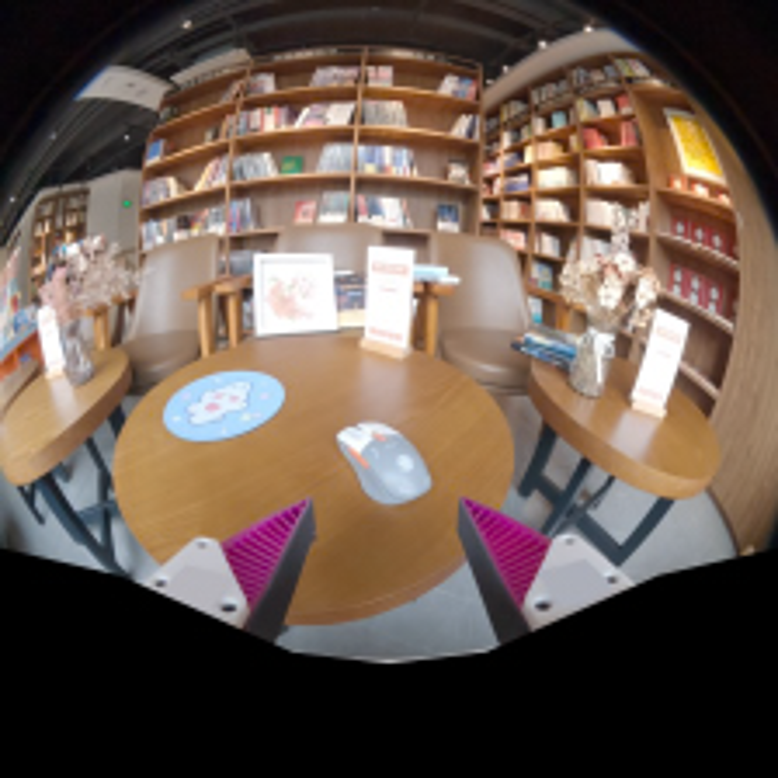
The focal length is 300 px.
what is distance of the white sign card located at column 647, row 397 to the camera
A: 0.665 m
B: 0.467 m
B
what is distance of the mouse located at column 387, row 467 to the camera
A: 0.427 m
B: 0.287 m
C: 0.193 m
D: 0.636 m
B
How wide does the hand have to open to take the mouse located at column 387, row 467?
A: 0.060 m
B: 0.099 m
A
